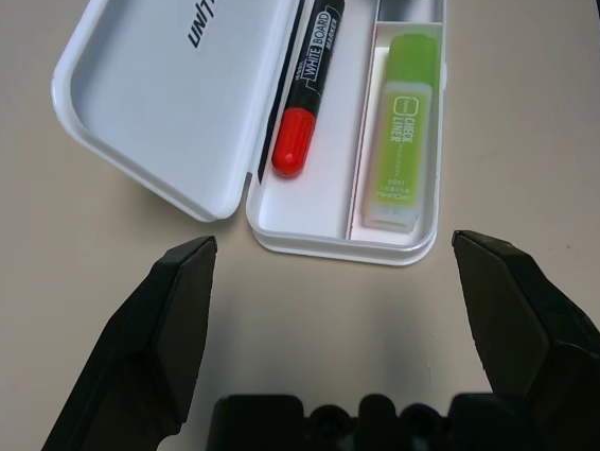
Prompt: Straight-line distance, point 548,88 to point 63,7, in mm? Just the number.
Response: 310

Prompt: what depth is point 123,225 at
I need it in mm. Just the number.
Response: 207

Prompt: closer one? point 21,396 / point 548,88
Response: point 21,396

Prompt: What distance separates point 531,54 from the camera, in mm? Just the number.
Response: 232

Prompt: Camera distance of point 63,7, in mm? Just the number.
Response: 287

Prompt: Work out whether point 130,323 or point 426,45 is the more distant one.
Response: point 426,45

